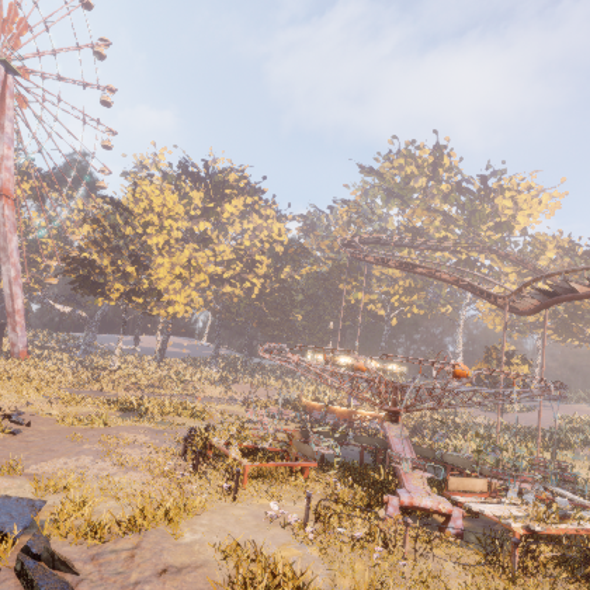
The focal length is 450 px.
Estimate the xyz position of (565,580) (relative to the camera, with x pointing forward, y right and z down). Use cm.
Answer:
(925, 518, 558)

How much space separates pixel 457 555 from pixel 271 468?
6033mm

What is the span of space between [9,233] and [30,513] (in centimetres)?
3919

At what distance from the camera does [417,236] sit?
7133 cm

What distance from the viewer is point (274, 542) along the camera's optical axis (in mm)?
8420

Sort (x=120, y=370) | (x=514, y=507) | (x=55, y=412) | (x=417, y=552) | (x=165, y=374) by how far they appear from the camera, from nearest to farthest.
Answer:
1. (x=417, y=552)
2. (x=514, y=507)
3. (x=55, y=412)
4. (x=120, y=370)
5. (x=165, y=374)

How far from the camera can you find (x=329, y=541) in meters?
8.69

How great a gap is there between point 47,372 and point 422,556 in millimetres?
37914

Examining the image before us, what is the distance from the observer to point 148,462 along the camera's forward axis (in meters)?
12.6

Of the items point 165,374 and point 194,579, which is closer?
point 194,579

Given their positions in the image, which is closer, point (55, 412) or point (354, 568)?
point (354, 568)

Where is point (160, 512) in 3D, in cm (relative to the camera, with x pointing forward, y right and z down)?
(821, -258, 413)

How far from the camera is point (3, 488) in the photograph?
934 centimetres

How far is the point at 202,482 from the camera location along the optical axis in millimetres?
11603

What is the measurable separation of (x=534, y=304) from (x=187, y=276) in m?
31.3

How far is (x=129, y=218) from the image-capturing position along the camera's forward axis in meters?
42.0

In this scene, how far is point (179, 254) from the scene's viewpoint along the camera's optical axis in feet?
158

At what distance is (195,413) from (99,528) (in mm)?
16765

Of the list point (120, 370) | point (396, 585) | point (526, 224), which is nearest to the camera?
point (396, 585)

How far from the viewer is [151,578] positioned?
6.47 m

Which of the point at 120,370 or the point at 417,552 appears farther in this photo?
the point at 120,370

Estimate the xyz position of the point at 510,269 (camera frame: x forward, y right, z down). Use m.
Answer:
(61.69, 27.37, -3.22)

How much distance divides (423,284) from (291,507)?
62.6 metres
